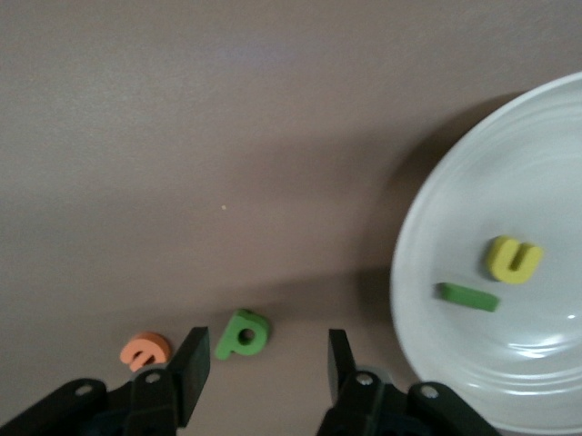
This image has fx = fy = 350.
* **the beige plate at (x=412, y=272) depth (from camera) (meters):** 0.190
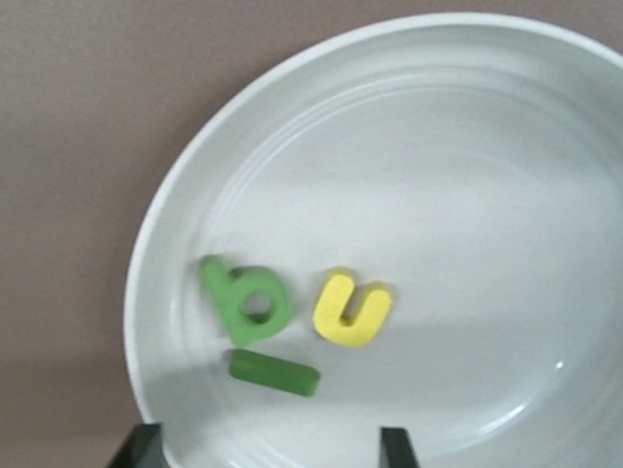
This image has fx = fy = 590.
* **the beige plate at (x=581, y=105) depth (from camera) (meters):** 0.178
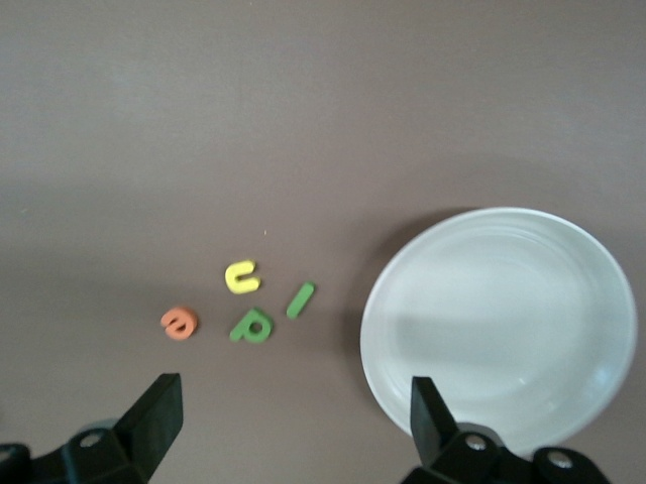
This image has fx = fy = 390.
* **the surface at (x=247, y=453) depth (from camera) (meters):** 0.344
